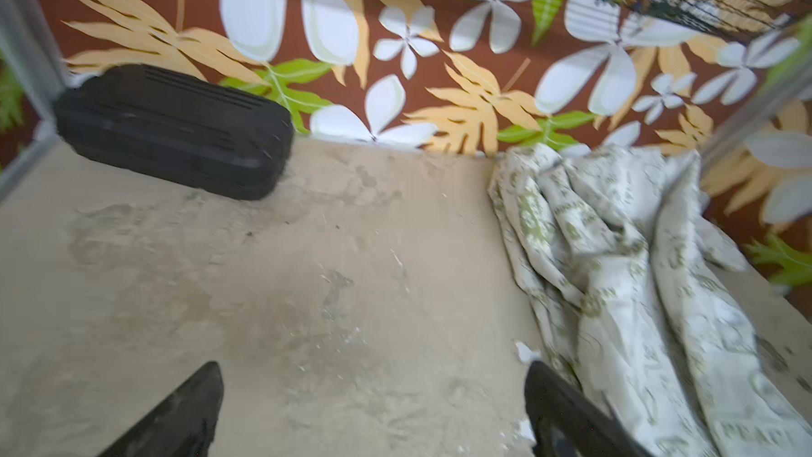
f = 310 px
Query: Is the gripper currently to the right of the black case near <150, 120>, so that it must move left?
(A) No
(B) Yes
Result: (B)
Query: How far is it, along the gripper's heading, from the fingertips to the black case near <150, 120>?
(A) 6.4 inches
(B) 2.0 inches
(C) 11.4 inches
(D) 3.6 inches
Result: (C)
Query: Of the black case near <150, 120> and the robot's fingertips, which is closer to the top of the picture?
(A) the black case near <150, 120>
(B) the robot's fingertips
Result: (A)
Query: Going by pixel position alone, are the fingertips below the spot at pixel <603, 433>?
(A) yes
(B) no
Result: (B)
